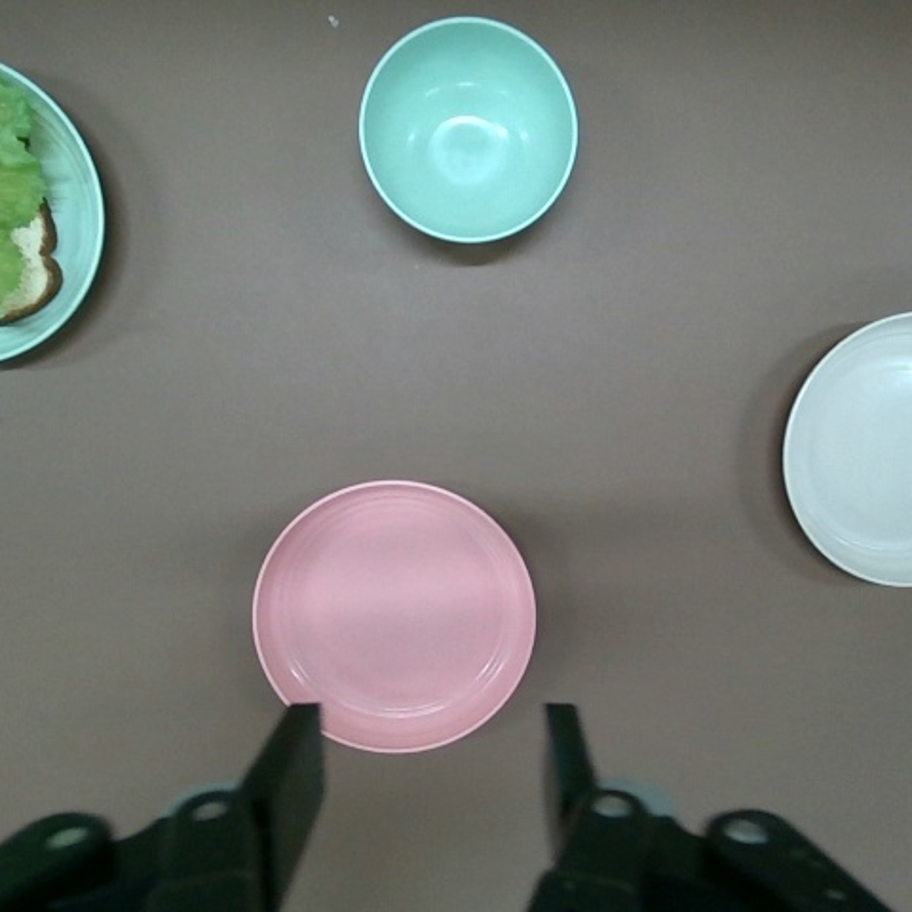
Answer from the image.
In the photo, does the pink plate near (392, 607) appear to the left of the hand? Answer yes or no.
Yes

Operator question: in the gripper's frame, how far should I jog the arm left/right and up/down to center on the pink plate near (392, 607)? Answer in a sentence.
The in-plane displacement from the gripper axis to the pink plate near (392, 607) amounts to 52mm to the left and 74mm down.

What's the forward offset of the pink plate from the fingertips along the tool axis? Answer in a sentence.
In the pointing direction, the distance still to close between the jaws and the pink plate is 365mm.

